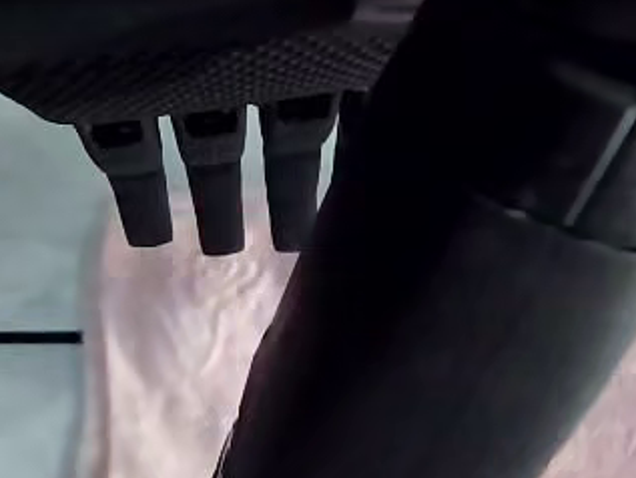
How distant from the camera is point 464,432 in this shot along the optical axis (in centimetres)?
5.7

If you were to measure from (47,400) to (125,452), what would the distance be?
0.232ft

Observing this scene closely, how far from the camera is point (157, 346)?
24.5 centimetres

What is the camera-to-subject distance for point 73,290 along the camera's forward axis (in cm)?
29.9

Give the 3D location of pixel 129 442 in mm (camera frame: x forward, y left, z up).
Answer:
(245, 80, -86)

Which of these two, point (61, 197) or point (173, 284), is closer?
point (173, 284)

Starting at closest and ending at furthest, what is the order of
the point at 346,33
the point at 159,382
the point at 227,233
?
the point at 346,33, the point at 227,233, the point at 159,382

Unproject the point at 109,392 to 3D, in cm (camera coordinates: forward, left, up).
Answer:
(25.8, 9.3, -6.8)

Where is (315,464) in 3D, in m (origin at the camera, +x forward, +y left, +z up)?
(0.061, 0.000, -0.023)

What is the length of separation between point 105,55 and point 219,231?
11.1 centimetres

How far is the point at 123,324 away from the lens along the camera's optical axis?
25.7cm

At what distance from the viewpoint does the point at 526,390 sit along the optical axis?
5.6 centimetres

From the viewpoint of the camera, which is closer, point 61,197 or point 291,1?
point 291,1

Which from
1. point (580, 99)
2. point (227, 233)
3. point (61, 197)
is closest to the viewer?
point (580, 99)

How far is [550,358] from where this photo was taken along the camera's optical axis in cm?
5.5

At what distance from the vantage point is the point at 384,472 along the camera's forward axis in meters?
0.06

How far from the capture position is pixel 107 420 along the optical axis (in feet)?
0.84

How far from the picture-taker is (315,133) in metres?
0.13

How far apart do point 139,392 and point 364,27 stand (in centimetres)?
21.5

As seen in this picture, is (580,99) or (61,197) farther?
(61,197)

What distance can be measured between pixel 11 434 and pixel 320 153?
0.796 feet

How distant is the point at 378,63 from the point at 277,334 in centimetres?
3.8

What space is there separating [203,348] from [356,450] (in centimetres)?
18.9
